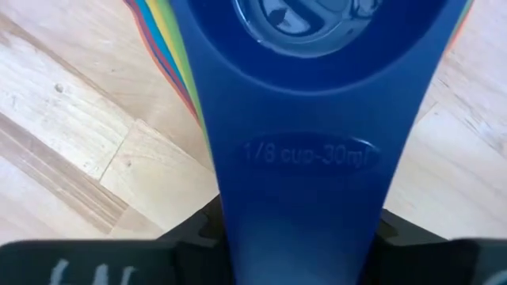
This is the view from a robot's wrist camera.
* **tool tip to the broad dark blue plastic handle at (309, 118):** 2.4 inches
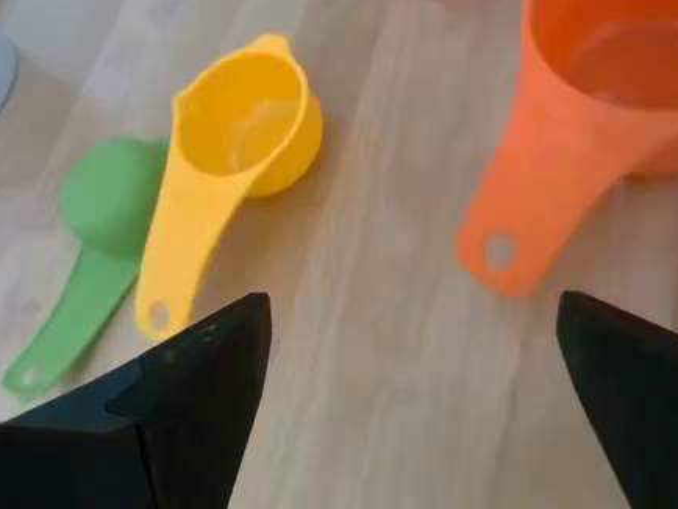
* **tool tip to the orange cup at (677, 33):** 6.6 inches
